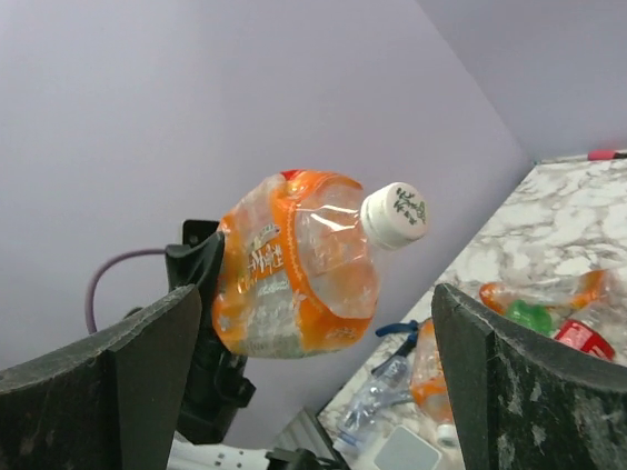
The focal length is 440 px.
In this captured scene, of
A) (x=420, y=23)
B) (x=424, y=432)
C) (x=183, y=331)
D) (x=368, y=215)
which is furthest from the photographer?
(x=420, y=23)

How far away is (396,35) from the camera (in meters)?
0.86

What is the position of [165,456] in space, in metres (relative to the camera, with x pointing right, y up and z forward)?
(-0.041, -0.061, 0.121)

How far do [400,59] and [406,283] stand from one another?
0.46 meters

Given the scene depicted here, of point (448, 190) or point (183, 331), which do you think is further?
point (448, 190)

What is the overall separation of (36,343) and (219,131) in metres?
0.46

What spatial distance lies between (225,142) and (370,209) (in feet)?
2.04

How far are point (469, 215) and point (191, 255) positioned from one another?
0.74m

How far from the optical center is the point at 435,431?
593mm

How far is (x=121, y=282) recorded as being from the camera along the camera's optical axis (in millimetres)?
742

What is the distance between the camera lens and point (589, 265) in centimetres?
62.2

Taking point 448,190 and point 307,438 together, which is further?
point 448,190

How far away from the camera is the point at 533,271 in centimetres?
69.8

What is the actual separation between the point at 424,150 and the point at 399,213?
746mm

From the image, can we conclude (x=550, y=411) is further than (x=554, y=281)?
No

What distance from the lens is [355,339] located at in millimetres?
244

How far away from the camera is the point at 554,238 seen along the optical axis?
2.361ft

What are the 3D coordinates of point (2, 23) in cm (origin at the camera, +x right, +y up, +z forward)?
(-46.6, 31.7, 66.9)

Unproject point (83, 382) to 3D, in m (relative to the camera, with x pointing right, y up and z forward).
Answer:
(-0.044, -0.028, 0.084)

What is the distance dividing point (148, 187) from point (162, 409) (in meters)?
0.68

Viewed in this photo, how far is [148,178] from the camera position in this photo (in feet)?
2.44

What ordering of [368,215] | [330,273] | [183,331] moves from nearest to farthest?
[183,331] → [368,215] → [330,273]

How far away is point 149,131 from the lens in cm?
74.0
